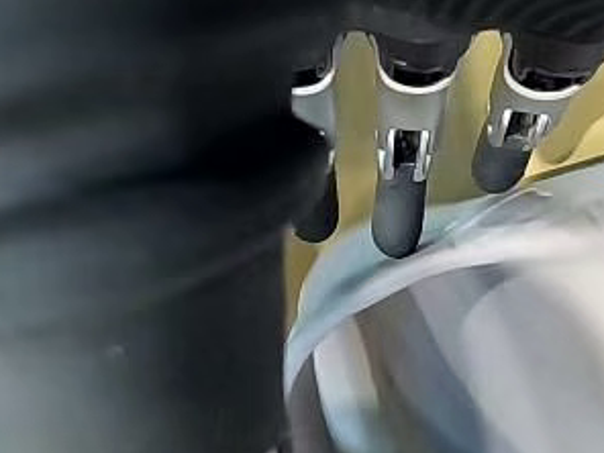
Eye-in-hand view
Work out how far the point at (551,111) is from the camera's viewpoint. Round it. 13 cm from the camera.
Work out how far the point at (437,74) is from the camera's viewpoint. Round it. 12 cm from the camera.
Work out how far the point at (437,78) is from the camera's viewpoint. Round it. 13 cm from the camera.
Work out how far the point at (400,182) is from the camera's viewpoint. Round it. 15 cm from the camera.
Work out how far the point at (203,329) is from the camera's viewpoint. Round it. 5 cm from the camera.
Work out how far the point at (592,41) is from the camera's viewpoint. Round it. 9 cm from the camera.
